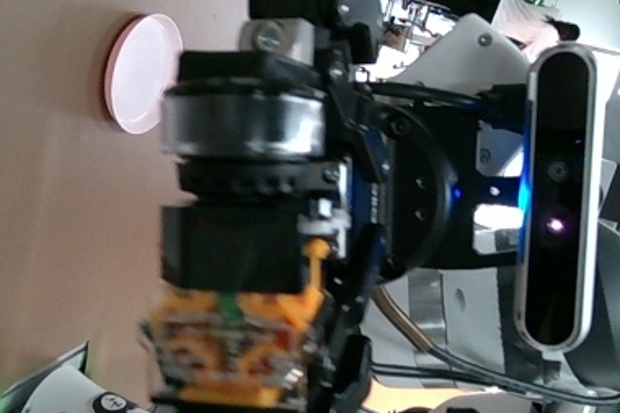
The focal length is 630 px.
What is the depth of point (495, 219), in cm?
28.7
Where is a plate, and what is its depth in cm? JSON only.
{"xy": [142, 61], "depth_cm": 97.0}
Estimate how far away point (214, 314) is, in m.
0.168
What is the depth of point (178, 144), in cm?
17.1
